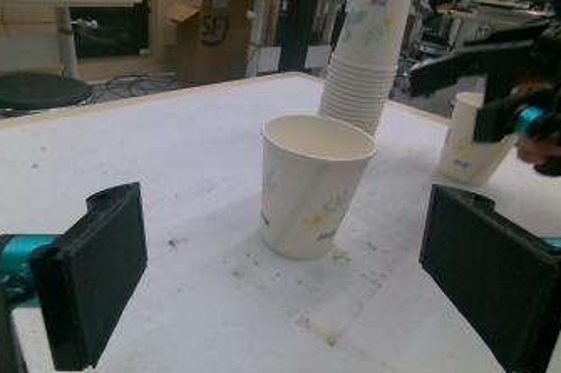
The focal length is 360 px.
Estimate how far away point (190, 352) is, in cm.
18.0
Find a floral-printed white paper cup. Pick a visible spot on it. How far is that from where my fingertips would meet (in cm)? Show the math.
Where the fingertips would meet: at (282, 224), depth ~ 11.4 cm
Floral-printed white paper cup: at (367, 45), depth ~ 36.4 cm
Ahead = object depth - fingertip depth = 36.4 - 11.4 = 25.0 cm
Right of the fingertips ~ 10.7 cm
Down from the fingertips ~ -16.3 cm
Straight-line distance = sqrt(ahead**2 + right**2 + down**2) = sqrt(25.0**2 + 10.7**2 + (-16.3)**2) = 31.7 cm
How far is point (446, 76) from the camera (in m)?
0.279
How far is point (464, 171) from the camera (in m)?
0.378
